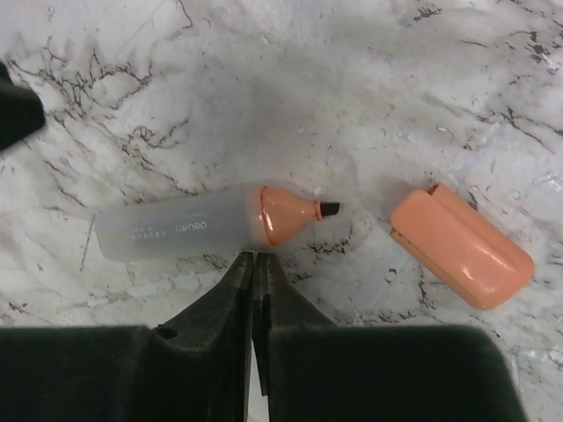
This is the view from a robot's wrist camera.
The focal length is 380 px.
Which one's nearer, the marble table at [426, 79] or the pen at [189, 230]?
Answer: Should be the marble table.
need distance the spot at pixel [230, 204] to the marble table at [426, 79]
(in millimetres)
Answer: roughly 80 mm
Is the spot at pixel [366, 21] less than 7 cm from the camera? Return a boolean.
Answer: false
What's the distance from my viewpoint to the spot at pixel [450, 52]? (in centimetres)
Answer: The camera is 12.0 cm from the spot at pixel [450, 52].
